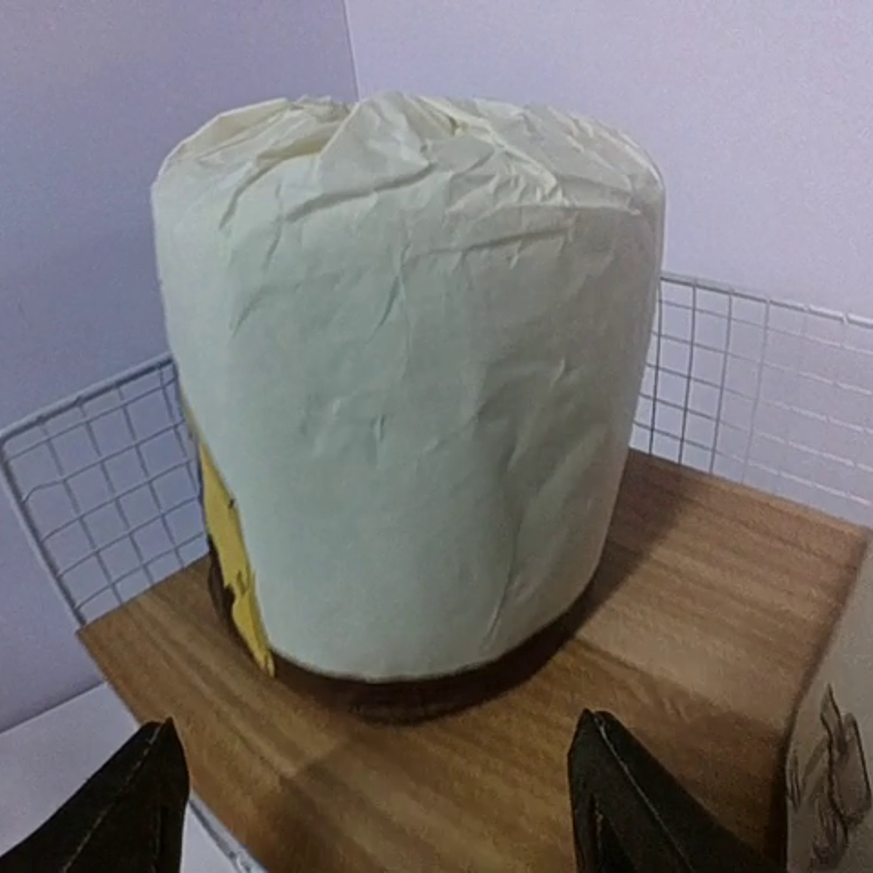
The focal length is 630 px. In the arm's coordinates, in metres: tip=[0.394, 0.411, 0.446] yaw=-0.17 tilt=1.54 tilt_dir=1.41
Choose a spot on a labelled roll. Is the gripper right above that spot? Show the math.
Labelled roll: at (410, 384)
Going straight down, the gripper lands at: (399, 843)
Gap right in the image ≈ 0.013 m
Gap up in the image ≈ 0.030 m
Image right, in the arm's axes = (cos(yaw), sin(yaw)) = (cos(-0.17), sin(-0.17)) = (0.986, -0.169)
Image up, in the arm's axes = (-sin(yaw), cos(yaw)) = (0.169, 0.986)
Move = gap right × image right + gap up × image up = 0.013 × (0.986, -0.169) + 0.030 × (0.169, 0.986) = (0.018, 0.027) m
Goal = tip + move = (0.394, 0.411) + (0.018, 0.027) = (0.412, 0.438) m
Distance to move = √(0.018² + 0.027²) = 0.032 m
Lined up (within 0.02 m)? 0.032 ≥ 0.02, so no
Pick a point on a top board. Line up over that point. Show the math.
Top board: at (682, 617)
Going straight down, the gripper lands at: (399, 843)
Gap right in the image ≈ 0.079 m
Gap up in the image ≈ 0.051 m
Image right, in the arm's axes = (cos(yaw), sin(yaw)) = (cos(-0.17), sin(-0.17)) = (0.986, -0.169)
Image up, in the arm's axes = (-sin(yaw), cos(yaw)) = (0.169, 0.986)
Move = gap right × image right + gap up × image up = 0.079 × (0.986, -0.169) + 0.051 × (0.169, 0.986) = (0.087, 0.037) m
Goal = tip + move = (0.394, 0.411) + (0.087, 0.037) = (0.481, 0.448) m
Distance to move = √(0.087² + 0.037²) = 0.095 m
Lined up already (within 0.02 m)? 0.095 ≥ 0.02, so no
